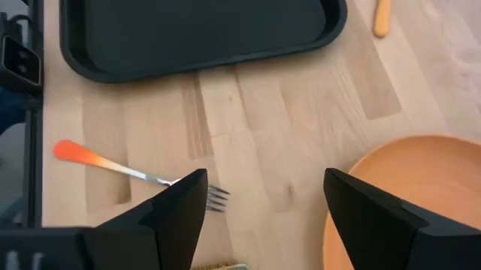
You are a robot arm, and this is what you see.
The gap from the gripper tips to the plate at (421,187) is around 25 centimeters.
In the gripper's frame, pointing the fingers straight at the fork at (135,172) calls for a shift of 12 centimeters left and 7 centimeters down.
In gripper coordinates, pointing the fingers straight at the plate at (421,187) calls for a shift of 19 centimeters right and 9 centimeters down.
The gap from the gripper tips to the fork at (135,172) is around 20 centimeters.
